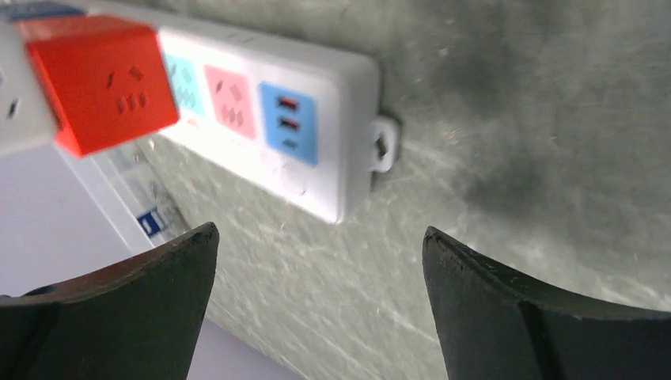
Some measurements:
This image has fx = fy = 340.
Query: Of the gripper's right or left sides in the wrist camera view, which one has the plug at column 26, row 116?
Result: left
Query: To move the red adapter farther from the frame's centre, would a right or left pan of the camera help?
Result: right
Query: Reading the picture upward from its lower edge, which comes last, the red adapter or the plug?
Result: the red adapter
Query: If rows were numbered upward starting from the bottom edge, which of the red adapter or the plug would be in a lower-numbered row?
Result: the plug
